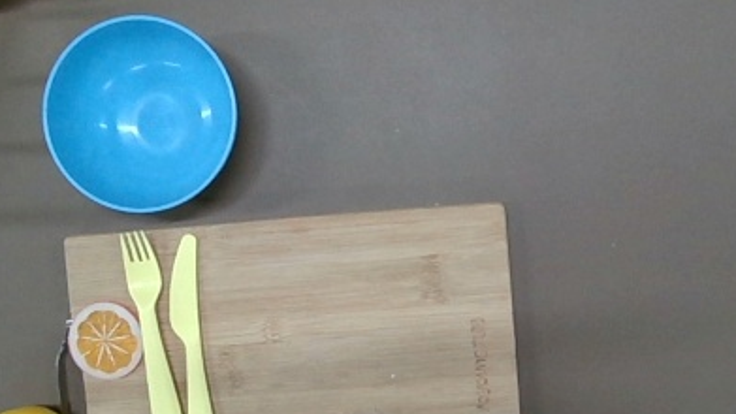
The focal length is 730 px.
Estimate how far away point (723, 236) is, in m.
0.545
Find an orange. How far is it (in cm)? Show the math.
Location: (104, 332)
Endpoints: (68, 341), (142, 341)
Apparent size = 142 − 68 = 74 px
Physical size ≈ 5.6 cm
Depth = focal length × physical size / apparent size = 730 × 5.6 / 74 = 55.2 cm
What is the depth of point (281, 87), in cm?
54.8
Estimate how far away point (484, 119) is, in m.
0.546
